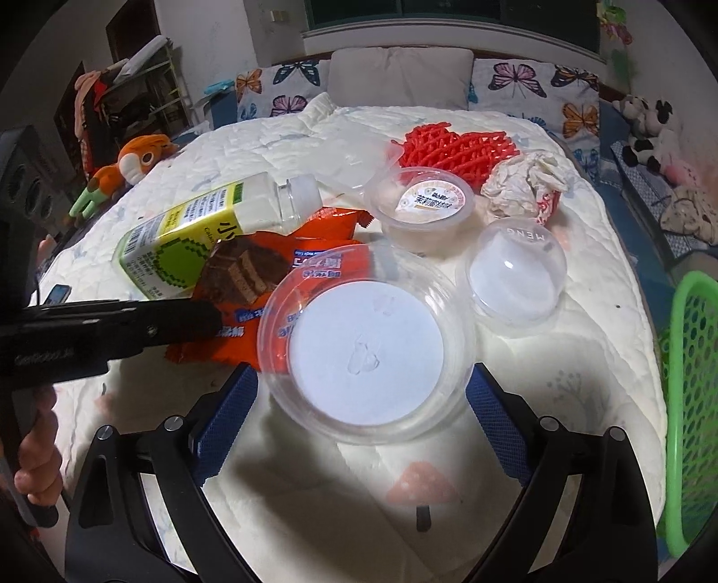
> Where in the image do you see a jelly cup, and how far from the camera (in centimeters)? (Use None if it's out of view.)
(422, 206), 17.2 cm
> As seen in the photo, which lies farther from the camera: pixel (479, 137) or pixel (223, 85)?
pixel (223, 85)
